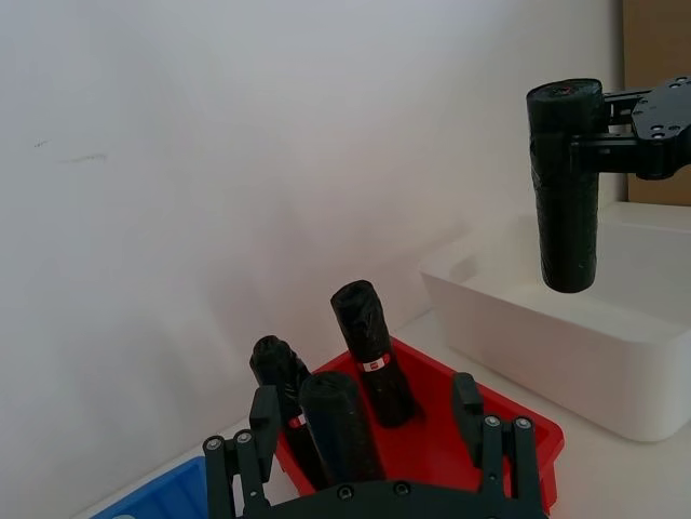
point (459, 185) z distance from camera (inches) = 25.3
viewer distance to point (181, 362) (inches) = 19.1
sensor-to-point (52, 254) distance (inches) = 16.1
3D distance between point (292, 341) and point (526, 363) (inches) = 11.0
